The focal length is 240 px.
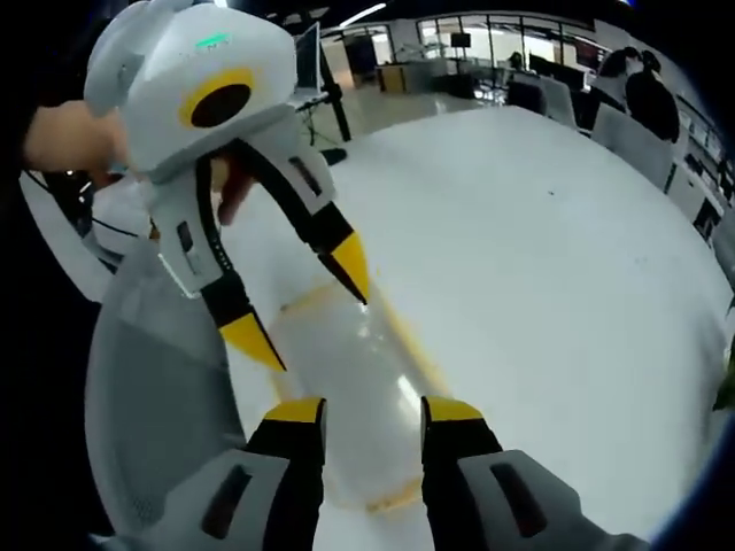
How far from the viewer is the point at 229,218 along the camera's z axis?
139 mm

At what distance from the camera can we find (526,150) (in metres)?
0.454

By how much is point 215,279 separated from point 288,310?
0.206 metres

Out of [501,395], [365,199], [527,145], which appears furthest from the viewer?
[527,145]

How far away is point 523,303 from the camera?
0.244 m

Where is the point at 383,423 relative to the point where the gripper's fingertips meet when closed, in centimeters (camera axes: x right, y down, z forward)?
(-0.1, 7.8, 7.6)

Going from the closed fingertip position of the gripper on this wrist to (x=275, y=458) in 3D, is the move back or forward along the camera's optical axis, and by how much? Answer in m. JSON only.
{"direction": "back", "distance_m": 0.077}

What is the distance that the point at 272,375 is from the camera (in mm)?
253

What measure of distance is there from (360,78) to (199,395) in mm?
5789

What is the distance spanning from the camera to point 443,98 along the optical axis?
3191mm

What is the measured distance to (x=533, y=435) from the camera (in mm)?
159

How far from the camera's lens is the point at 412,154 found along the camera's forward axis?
49.5 centimetres

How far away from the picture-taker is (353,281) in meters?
0.151

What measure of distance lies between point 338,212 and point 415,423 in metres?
0.192

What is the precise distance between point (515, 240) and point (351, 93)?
5.857 metres

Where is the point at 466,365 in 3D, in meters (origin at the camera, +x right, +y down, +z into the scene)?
(0.095, 0.083, 0.220)

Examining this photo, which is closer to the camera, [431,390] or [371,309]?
[431,390]

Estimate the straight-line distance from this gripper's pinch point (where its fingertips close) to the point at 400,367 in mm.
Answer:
112

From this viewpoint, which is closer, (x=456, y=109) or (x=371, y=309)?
(x=371, y=309)

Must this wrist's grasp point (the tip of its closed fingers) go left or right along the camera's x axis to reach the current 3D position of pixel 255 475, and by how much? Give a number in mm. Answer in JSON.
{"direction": "left", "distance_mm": 41}

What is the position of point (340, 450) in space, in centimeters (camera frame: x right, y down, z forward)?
(-3.0, 16.2, 19.3)

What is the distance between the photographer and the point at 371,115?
2.932 meters

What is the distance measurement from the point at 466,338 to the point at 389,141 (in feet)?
1.777

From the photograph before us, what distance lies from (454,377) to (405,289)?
0.117m

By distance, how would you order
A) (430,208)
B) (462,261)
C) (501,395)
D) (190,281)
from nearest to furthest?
(190,281) → (501,395) → (462,261) → (430,208)

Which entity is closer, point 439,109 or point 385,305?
point 385,305

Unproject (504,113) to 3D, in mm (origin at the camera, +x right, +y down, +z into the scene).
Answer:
(509, -648, 657)
